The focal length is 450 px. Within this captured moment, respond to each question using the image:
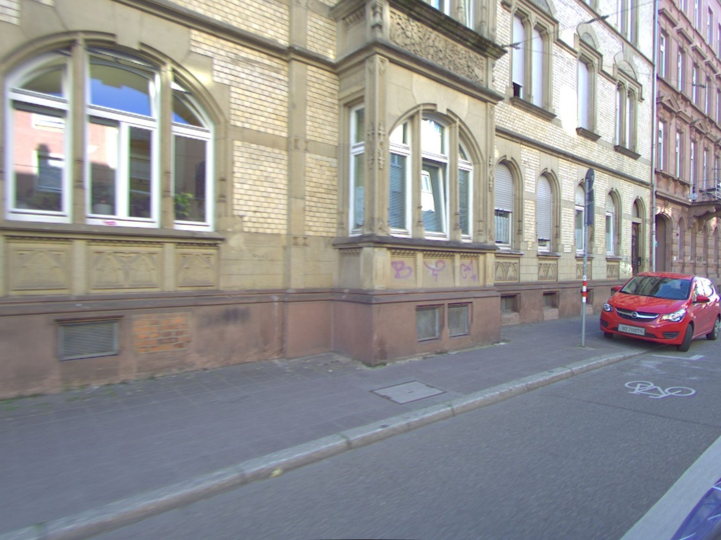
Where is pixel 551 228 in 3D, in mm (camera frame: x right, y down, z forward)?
(5412, -1145, 12611)

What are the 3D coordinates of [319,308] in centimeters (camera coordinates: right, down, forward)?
(-65, 58, 709)

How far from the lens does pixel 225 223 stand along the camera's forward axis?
634 cm

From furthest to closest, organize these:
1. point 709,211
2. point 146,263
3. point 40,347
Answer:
point 709,211, point 146,263, point 40,347

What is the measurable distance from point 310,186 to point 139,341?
3.25m

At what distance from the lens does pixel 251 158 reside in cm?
653

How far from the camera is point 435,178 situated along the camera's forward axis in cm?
846

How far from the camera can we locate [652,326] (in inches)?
338

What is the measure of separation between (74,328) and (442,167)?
6138mm

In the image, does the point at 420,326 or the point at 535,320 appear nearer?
the point at 420,326

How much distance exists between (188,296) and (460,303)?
4.52 meters

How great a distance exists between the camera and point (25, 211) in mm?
5150

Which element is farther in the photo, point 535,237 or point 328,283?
point 535,237

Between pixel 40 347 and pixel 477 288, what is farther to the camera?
pixel 477 288

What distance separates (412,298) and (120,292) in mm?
4053

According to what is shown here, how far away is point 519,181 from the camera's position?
1136 cm

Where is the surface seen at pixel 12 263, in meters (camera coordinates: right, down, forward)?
(-3.73, -0.07, 4.85)

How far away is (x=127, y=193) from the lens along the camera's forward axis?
6.03m

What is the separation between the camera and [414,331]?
703 centimetres

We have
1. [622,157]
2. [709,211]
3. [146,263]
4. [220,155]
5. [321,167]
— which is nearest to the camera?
[146,263]

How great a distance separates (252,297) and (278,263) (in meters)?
0.67

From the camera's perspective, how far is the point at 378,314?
6554 millimetres

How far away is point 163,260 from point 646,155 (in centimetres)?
1770
